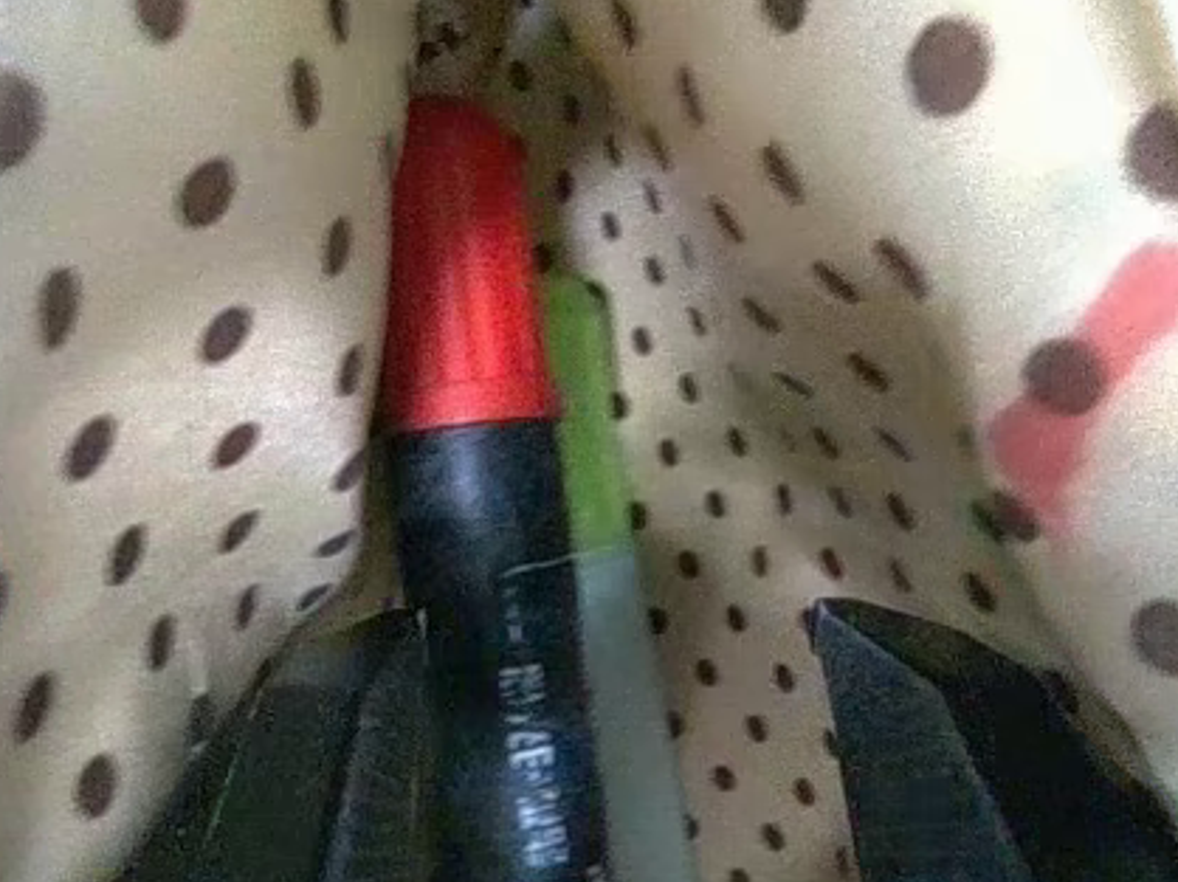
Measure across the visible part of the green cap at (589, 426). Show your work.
Real size ≈ 3.2 cm
Opposite edges: (571, 277), (604, 545)
Size in pixels = √((604 - 571)² + (545 - 277)²) = 270 px
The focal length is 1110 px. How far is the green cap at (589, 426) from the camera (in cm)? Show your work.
Distance from the camera = focal length × real size / size in pixels = 1110 × 3.2 / 270 = 13.2 cm
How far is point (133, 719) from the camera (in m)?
0.08
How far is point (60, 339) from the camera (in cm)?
6.2
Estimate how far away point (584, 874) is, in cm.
10.9
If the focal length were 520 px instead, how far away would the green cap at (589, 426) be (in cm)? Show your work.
Distance from the camera = focal length × real size / size in pixels = 520 × 3.2 / 270 = 6.2 cm
